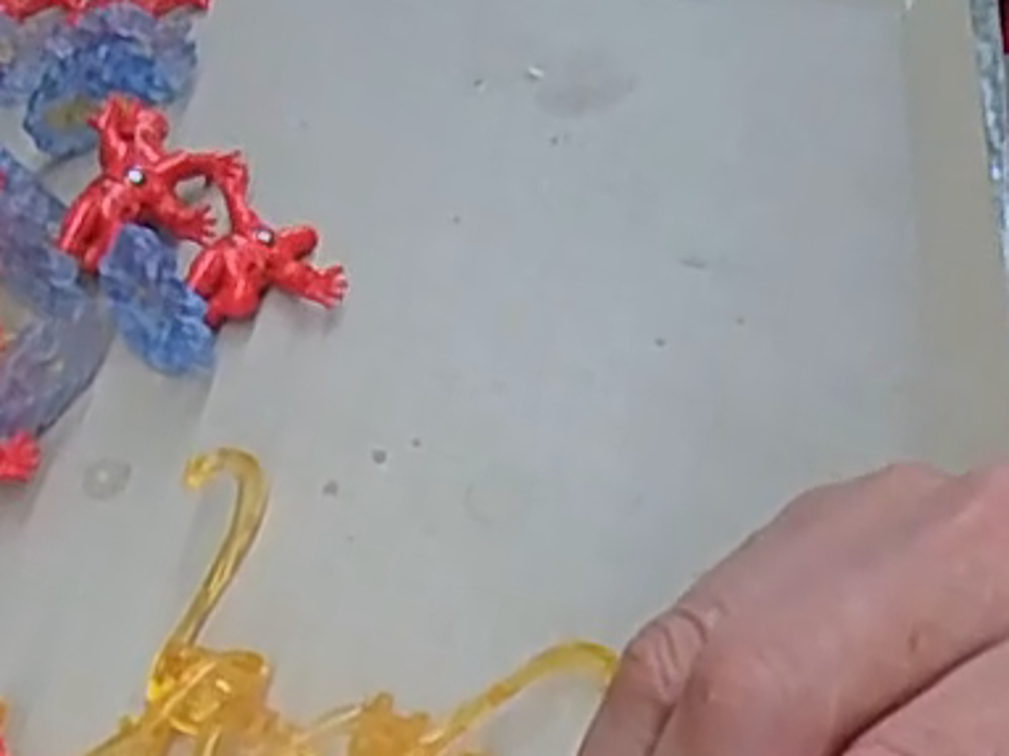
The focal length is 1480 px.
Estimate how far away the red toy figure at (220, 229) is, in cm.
37.5
